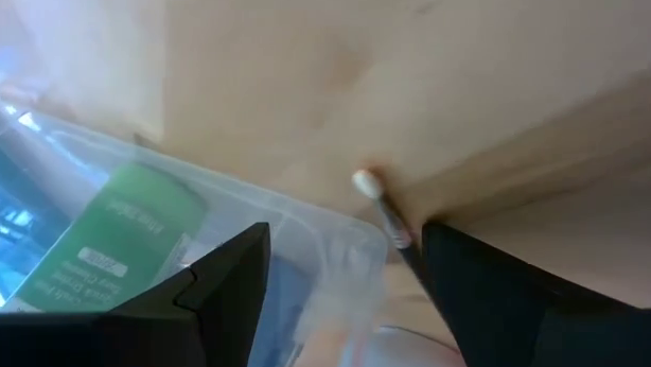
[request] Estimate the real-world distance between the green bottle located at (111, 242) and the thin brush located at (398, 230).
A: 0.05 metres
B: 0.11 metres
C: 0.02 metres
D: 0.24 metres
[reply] B: 0.11 metres
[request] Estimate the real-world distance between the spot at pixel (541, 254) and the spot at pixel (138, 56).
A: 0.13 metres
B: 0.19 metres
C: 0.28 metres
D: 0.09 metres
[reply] A: 0.13 metres
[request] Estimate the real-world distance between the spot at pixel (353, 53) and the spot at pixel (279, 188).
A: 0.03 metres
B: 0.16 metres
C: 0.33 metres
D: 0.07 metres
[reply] D: 0.07 metres
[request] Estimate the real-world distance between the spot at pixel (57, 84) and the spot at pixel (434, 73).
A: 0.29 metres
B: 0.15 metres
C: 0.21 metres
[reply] B: 0.15 metres
